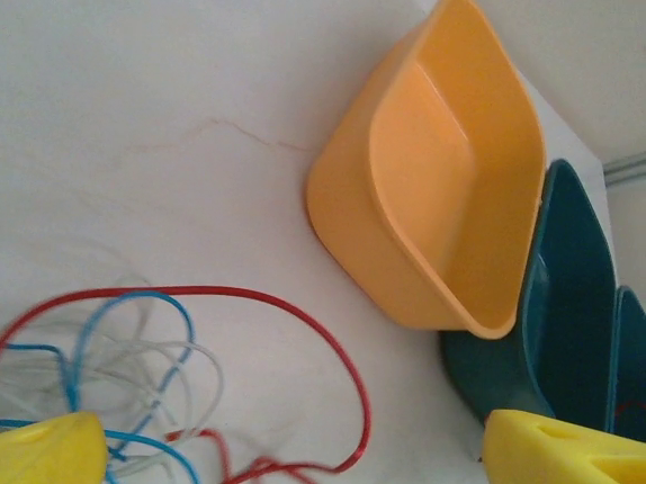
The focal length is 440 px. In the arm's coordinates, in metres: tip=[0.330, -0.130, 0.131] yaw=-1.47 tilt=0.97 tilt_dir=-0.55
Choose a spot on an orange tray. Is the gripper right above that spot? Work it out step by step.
Orange tray: pixel (432, 180)
Going straight down, the gripper lands at: (107, 416)
Error right in the image ≈ 0.242 m
Error up in the image ≈ 0.175 m
Image right, in the arm's axes = (cos(yaw), sin(yaw)) = (cos(-1.47), sin(-1.47)) = (0.101, -0.995)
Image up, in the arm's axes = (-sin(yaw), cos(yaw)) = (0.995, 0.101)
Move = error right × image right + error up × image up = 0.242 × (0.101, -0.995) + 0.175 × (0.995, 0.101) = (0.199, -0.223) m
New position = tip + move = (0.330, -0.130) + (0.199, -0.223) = (0.529, -0.353) m
Length of the move = √(0.199² + (-0.223)²) = 0.299 m
Lined up (within 0.02 m)? 0.299 ≥ 0.02, so no
